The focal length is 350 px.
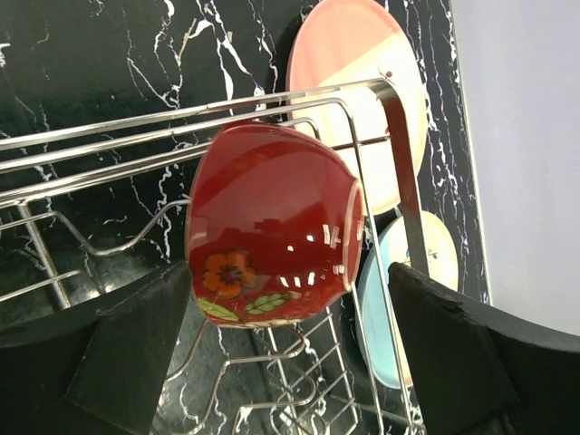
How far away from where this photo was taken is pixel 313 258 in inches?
5.59

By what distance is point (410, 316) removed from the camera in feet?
0.383

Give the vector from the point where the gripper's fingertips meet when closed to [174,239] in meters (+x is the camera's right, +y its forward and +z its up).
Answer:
(-0.077, 0.089, 0.007)

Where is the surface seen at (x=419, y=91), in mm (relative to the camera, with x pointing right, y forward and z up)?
(149, 410, 150)

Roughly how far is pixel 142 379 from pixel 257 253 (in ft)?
0.194

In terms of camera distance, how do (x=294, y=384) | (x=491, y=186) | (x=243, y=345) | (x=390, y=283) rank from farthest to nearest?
(x=491, y=186)
(x=294, y=384)
(x=243, y=345)
(x=390, y=283)

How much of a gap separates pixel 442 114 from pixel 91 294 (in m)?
0.450

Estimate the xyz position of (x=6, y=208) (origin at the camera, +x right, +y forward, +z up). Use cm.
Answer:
(-14.7, 18.0, 0.6)

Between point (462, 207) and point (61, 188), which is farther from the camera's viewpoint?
point (462, 207)

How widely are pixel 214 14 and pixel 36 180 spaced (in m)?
0.162

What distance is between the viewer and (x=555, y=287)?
0.601 meters

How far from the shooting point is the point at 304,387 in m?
0.324

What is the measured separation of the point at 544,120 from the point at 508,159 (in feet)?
0.245

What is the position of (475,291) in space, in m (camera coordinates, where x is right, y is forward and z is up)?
(0.293, 0.559, -0.112)

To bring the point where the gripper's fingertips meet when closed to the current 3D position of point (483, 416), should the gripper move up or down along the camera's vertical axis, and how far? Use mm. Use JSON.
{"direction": "down", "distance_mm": 23}

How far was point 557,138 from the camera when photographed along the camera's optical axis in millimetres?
512

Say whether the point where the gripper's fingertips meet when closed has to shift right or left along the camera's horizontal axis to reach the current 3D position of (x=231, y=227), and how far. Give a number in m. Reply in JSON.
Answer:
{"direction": "left", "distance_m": 0.022}

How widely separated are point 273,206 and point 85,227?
0.425 feet

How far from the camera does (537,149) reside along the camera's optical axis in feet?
1.752

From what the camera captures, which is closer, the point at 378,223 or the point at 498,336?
the point at 498,336

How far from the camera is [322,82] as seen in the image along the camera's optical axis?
31.1 cm

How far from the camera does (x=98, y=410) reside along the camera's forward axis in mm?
78

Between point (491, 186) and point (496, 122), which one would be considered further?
point (491, 186)

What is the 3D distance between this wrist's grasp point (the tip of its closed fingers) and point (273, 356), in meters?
0.176

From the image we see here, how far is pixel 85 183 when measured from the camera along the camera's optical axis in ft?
0.663

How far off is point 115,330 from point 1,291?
0.470 feet

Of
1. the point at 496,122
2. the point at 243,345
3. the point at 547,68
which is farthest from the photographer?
the point at 496,122
